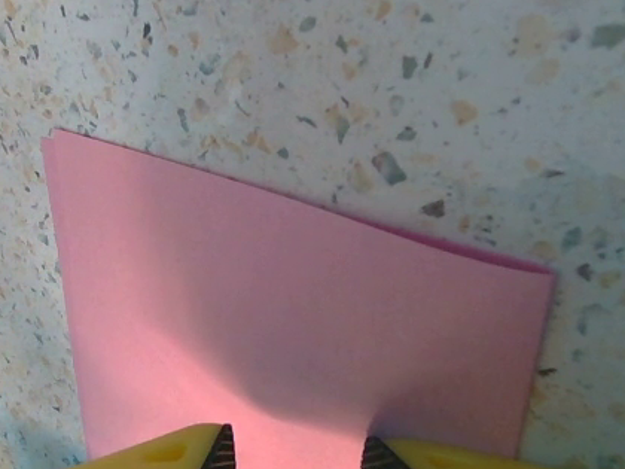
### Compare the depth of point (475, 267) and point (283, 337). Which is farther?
point (283, 337)

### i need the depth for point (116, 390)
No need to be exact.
13 centimeters

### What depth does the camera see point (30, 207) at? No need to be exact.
12 centimeters

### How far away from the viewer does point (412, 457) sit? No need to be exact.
8 centimeters

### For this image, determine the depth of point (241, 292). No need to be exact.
10 centimeters

